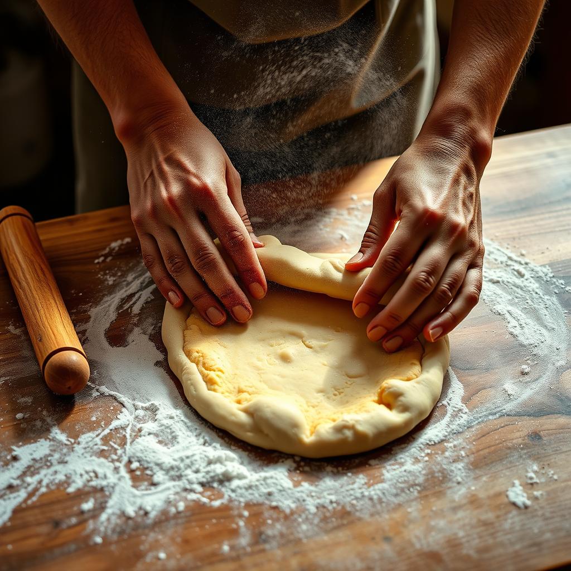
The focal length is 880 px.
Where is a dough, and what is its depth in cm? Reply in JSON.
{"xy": [304, 363], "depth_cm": 70.8}
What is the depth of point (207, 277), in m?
0.72
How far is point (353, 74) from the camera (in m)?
0.83
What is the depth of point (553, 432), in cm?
67.0
